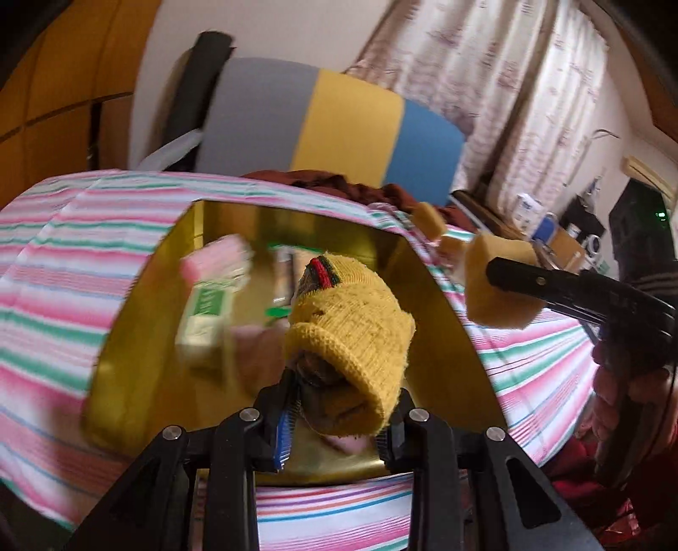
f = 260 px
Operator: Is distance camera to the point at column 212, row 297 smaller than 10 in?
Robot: yes
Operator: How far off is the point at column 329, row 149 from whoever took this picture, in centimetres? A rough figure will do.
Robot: Looks like 89 cm.
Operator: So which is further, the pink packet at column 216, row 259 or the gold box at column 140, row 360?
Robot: The pink packet sits farther back.
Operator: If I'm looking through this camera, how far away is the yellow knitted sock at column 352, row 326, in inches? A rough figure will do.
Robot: It's about 3 in away.
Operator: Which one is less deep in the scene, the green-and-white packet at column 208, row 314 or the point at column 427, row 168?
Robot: Pretty sure it's the green-and-white packet at column 208, row 314.
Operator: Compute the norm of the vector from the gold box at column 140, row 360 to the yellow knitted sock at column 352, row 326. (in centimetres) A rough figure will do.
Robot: Around 17 cm.
